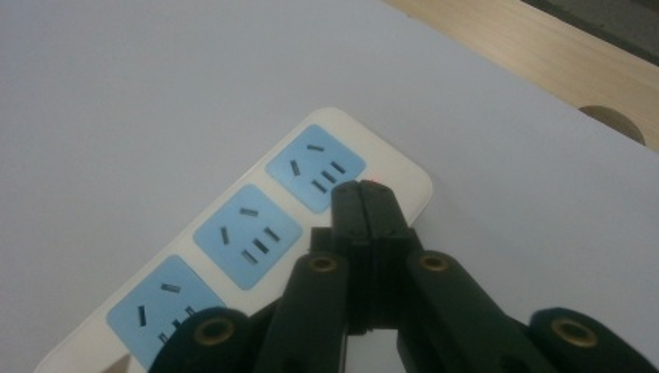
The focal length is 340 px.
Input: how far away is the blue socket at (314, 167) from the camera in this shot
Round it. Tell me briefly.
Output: Around 6 inches.
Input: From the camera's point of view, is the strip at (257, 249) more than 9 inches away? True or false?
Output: false
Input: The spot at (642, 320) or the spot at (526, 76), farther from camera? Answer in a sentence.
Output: The spot at (526, 76) is further.
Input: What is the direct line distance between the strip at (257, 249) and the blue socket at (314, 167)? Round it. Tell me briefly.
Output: Close to 2 inches.
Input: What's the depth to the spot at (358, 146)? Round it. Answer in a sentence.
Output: The depth is 6 inches.
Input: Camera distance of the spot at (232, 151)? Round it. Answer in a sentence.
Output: I'd estimate 8 inches.
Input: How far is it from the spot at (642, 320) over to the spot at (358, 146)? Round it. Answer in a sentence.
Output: The distance is about 6 inches.
